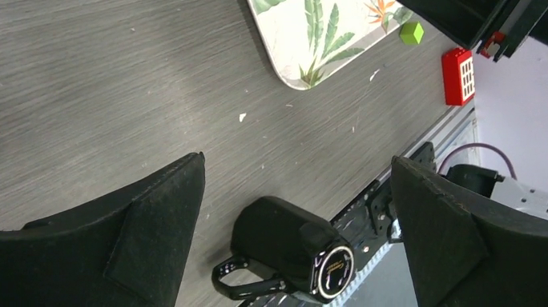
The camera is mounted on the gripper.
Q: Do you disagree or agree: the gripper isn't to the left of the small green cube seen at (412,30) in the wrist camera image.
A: Disagree
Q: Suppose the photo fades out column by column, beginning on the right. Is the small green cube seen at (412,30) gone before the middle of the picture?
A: Yes
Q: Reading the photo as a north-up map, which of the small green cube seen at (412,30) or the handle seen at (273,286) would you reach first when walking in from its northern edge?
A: The small green cube
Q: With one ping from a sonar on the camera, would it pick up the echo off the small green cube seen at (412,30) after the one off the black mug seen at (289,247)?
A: Yes
